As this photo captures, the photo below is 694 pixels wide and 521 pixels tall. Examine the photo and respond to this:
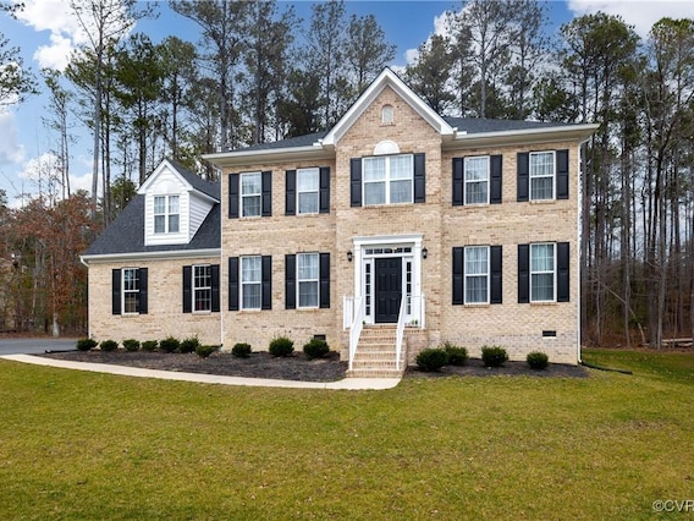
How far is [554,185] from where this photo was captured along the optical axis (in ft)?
46.7

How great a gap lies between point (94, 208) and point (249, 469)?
85.6 ft

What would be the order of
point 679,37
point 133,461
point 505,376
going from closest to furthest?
point 133,461, point 505,376, point 679,37

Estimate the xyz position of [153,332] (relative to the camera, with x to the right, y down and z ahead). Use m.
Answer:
(-7.09, 2.62, 17.61)

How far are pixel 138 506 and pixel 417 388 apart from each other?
669cm

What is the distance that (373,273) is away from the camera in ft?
48.6

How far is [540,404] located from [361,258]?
680cm

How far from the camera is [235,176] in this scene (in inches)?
651

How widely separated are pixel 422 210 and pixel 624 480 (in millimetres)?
9497

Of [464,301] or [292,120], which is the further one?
[292,120]

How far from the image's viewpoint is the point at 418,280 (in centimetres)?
1435

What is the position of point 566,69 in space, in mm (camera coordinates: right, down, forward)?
(11967, -10442, 26672)

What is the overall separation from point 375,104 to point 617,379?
10.0m

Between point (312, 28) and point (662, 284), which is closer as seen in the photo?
point (662, 284)

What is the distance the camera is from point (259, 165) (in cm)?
1637

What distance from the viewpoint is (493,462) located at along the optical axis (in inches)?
254

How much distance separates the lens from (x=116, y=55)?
96.6 ft

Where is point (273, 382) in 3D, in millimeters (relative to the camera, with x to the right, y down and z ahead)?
(-1766, 2899, 11525)

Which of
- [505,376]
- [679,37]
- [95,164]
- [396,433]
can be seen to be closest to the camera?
[396,433]

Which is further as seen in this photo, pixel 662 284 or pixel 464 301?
pixel 662 284

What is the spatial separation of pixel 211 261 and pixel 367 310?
6154 millimetres

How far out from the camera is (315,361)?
14.2 m

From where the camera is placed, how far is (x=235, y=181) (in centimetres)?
1656
